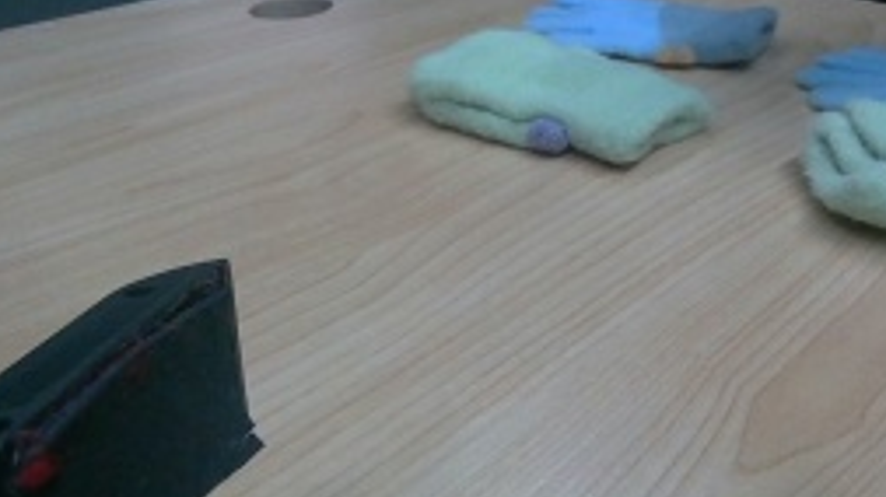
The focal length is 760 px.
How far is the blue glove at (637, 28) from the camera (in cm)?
40.7
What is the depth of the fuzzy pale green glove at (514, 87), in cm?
30.7
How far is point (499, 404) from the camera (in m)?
0.183
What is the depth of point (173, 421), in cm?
7.6
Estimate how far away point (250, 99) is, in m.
0.343
